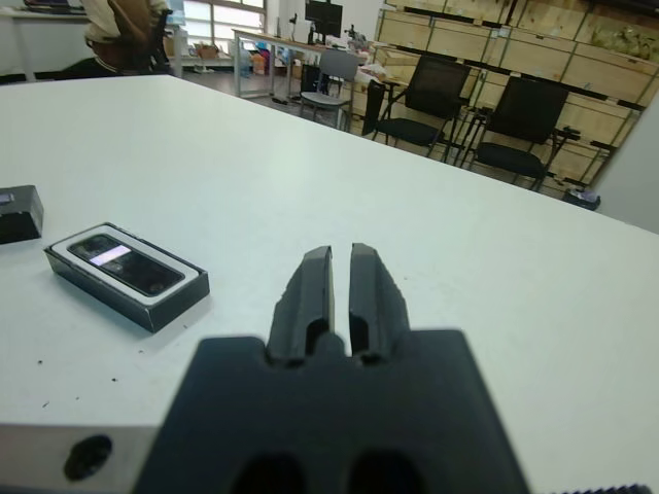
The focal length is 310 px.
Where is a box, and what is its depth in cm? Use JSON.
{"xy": [149, 311], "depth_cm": 18.7}
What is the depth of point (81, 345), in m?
0.181
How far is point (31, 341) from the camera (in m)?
0.177
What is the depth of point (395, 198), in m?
0.453
